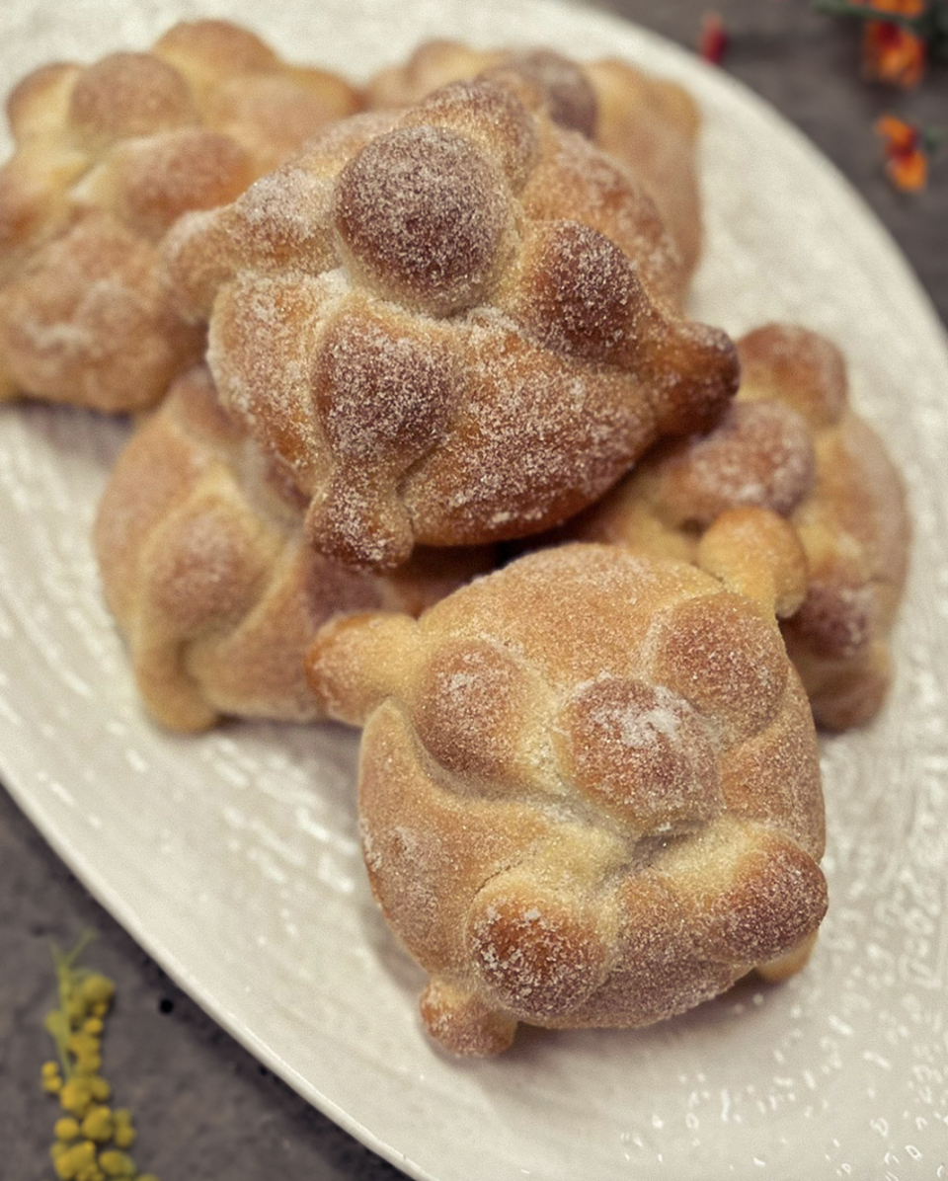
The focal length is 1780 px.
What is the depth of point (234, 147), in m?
0.346
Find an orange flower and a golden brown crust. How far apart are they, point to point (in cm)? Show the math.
Orange flower: pixel (904, 152), depth: about 46.7 cm
Golden brown crust: pixel (445, 325), depth: about 30.9 cm
Gap in the image plane: about 13.6 cm
Depth gap = 46.7 - 30.9 = 15.8 cm
Total distance = sqrt(gap in the image plane^2 + depth gap^2) = sqrt(13.6^2 + 15.8^2) = 20.8 cm
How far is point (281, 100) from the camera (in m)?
0.358
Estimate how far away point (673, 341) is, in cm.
32.3
